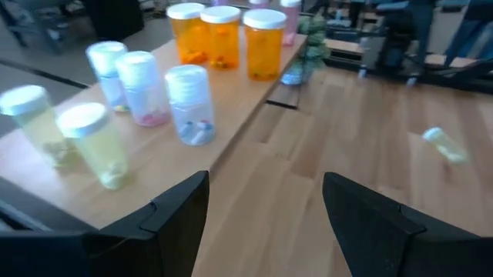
Question: After a horizontal flip (left swapped with right), which half of the image would the white cap located at <23, 99> be in, right or left?
[A] left [B] right
Answer: [B]

Question: Which way should the camera turn, right or left, for the white cap located at <23, 99> to still be visible after whatever is at the centre of the current view has left the frame?
[A] left [B] right
Answer: [A]

Question: If this photo were printed as a transparency, would the yellow-green medicine bottle located at <85, 124> appear on the right or left when viewed face-down?
[A] left [B] right
Answer: [B]

